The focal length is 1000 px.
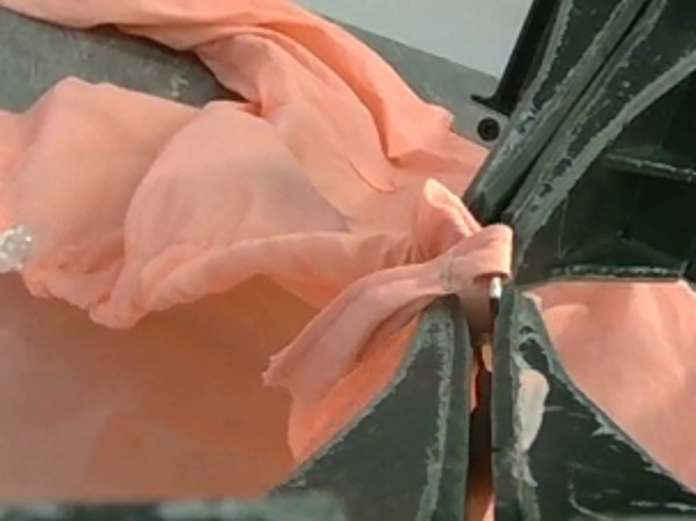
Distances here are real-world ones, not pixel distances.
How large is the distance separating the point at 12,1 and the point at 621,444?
472 mm

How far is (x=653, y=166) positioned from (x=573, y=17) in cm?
3.4

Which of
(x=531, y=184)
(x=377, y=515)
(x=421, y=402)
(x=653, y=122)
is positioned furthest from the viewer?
(x=653, y=122)

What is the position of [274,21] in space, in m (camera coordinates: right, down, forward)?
(-0.036, -0.123, 0.511)

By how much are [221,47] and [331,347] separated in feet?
1.192

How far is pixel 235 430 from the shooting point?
36.8 centimetres

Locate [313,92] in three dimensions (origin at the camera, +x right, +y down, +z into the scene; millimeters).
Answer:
(-15, -83, 491)

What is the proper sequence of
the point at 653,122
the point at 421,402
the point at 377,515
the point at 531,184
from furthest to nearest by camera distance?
1. the point at 653,122
2. the point at 531,184
3. the point at 421,402
4. the point at 377,515

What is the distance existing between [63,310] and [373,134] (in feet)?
0.587

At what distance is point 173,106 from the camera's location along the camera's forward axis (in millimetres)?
453

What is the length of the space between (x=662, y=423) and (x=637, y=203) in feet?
0.806

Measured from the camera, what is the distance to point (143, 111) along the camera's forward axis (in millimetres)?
441

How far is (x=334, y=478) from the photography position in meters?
0.084

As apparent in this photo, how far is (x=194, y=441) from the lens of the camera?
0.360 m

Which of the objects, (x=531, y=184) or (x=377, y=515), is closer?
(x=377, y=515)

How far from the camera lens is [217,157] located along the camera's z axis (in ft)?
1.292

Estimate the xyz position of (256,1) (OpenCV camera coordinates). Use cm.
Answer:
(-4.6, -13.5, 52.0)

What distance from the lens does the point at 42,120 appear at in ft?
1.400

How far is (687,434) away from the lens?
1.391ft

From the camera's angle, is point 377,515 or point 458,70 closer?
point 377,515

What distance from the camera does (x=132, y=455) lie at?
0.348 meters

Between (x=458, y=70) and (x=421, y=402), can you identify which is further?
(x=458, y=70)

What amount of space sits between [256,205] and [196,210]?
2.3 centimetres
